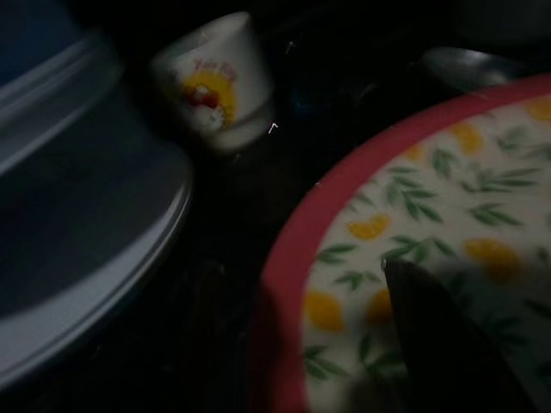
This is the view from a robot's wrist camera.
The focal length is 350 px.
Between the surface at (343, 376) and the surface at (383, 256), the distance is 1.6 inches.
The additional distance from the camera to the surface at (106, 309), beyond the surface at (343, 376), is 2.7 inches.
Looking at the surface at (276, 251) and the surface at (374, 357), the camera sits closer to the surface at (374, 357).
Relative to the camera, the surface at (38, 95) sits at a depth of 5.4 inches.
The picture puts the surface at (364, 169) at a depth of 5.2 inches.
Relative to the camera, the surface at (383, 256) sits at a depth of 4.5 inches.
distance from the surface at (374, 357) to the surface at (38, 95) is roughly 6.0 inches
